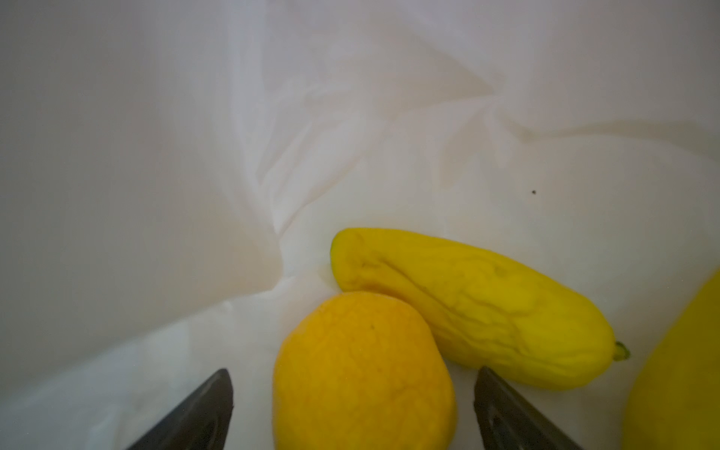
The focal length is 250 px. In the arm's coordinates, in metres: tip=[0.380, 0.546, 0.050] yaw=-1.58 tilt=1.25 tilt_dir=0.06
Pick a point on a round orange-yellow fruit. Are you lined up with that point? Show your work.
Round orange-yellow fruit: pixel (364, 370)
Going straight down, the gripper lands at: (350, 382)
Offset right in the picture: about 0.008 m
Offset up in the picture: about 0.000 m
Picture right, in the arm's axes = (cos(yaw), sin(yaw)) = (cos(-1.58), sin(-1.58)) = (-0.009, -1.000)
Picture up, in the arm's axes = (-sin(yaw), cos(yaw)) = (1.000, -0.009)
Move = offset right * picture right + offset up * picture up = 0.008 * (-0.009, -1.000) + 0.000 * (1.000, -0.009) = (0.000, -0.008) m
Goal = tip + move = (0.380, 0.546) + (0.000, -0.008) = (0.380, 0.538) m
Distance to move = sqrt(0.000^2 + (-0.008)^2) = 0.008 m
Lined up (within 0.02 m)? 0.008 < 0.02, so yes
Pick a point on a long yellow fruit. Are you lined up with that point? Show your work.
Long yellow fruit: pixel (475, 311)
Going straight down, the gripper lands at: (350, 382)
Offset right in the picture: about 0.053 m
Offset up in the picture: about 0.022 m
Picture right, in the arm's axes = (cos(yaw), sin(yaw)) = (cos(-1.58), sin(-1.58)) = (-0.009, -1.000)
Picture up, in the arm's axes = (-sin(yaw), cos(yaw)) = (1.000, -0.009)
Move = offset right * picture right + offset up * picture up = 0.053 * (-0.009, -1.000) + 0.022 * (1.000, -0.009) = (0.022, -0.053) m
Goal = tip + move = (0.380, 0.546) + (0.022, -0.053) = (0.402, 0.493) m
Distance to move = sqrt(0.022^2 + (-0.053)^2) = 0.057 m
Lined up (within 0.02 m)? 0.057 >= 0.02, so no
